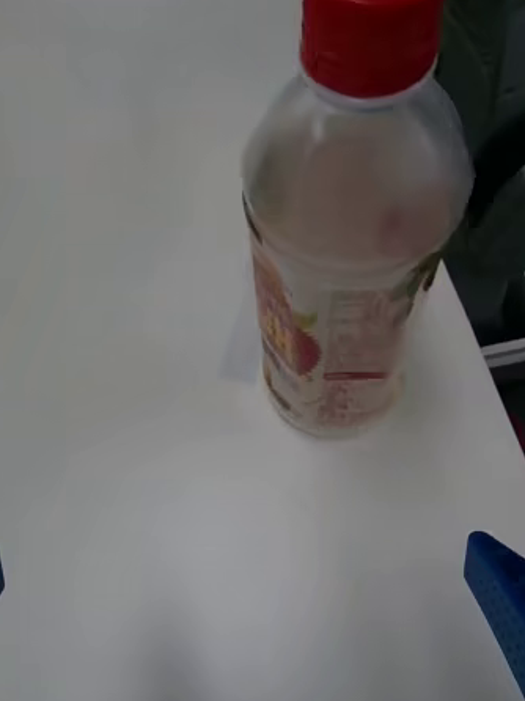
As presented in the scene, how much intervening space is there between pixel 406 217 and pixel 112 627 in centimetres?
21.6

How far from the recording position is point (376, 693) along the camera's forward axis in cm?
25.0

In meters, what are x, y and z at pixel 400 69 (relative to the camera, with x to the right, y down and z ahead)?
(0.031, -0.064, 0.146)

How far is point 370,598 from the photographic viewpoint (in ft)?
0.877

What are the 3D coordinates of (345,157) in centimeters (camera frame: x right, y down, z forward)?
(2.1, -4.9, 16.3)

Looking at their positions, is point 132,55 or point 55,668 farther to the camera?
point 132,55

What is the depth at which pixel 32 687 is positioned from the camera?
260mm

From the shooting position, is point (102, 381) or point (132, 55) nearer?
point (102, 381)

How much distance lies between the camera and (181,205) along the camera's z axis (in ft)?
1.228

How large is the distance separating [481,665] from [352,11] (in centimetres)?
24.6

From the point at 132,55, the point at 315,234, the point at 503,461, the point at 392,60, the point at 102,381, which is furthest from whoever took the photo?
the point at 132,55

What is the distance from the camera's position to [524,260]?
0.586 metres

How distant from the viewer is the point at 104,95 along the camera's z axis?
1.388 ft

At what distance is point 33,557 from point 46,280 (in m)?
0.157

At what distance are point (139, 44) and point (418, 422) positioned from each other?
33.2 centimetres

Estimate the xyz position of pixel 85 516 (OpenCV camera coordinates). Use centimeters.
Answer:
(-8.6, 8.0, 29.2)

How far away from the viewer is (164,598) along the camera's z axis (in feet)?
0.895

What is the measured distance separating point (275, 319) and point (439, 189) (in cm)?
7.6

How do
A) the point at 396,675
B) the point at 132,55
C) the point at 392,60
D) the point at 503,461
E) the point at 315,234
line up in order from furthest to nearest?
the point at 132,55 → the point at 503,461 → the point at 396,675 → the point at 315,234 → the point at 392,60

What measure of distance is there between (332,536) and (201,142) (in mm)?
256

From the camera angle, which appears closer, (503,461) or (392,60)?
(392,60)

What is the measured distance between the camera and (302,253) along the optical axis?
0.589 feet

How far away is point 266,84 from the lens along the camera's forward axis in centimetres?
41.7
